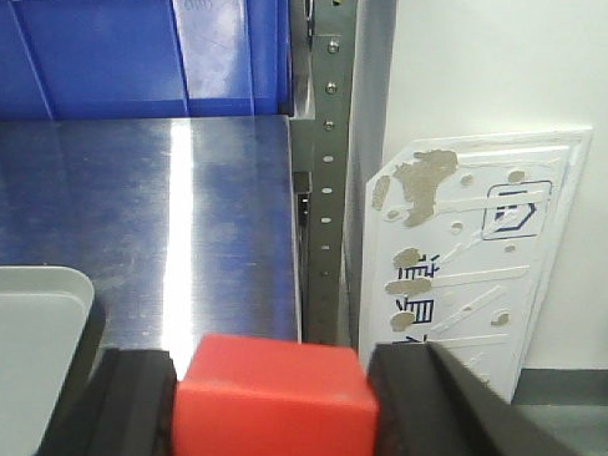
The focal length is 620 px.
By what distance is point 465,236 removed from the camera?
970 millimetres

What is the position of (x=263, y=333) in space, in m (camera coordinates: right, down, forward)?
(-0.025, 0.066, 0.386)

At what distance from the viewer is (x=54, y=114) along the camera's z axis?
0.611 metres

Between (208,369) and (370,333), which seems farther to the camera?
(370,333)

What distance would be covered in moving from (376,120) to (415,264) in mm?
242

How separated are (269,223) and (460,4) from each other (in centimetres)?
47.3

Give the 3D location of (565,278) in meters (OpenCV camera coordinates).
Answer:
(0.441, 0.085, 1.077)

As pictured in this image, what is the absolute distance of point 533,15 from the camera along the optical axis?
79.1 cm

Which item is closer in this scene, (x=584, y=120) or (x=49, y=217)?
(x=49, y=217)

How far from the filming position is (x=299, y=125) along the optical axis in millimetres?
623

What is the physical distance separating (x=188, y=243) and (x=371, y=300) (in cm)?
61.8

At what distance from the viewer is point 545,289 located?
106.1 centimetres

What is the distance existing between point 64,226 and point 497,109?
24.71 inches

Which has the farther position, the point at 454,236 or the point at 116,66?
the point at 454,236

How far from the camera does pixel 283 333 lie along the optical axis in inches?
15.18

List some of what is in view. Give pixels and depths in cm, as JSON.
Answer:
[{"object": "white panel", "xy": [471, 256], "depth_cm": 99.4}, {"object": "red block", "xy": [269, 442], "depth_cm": 9.8}, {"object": "perforated metal post", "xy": [328, 130], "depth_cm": 77.4}]

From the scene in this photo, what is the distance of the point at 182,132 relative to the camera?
57.9 cm

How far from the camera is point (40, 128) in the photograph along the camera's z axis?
1.924 ft
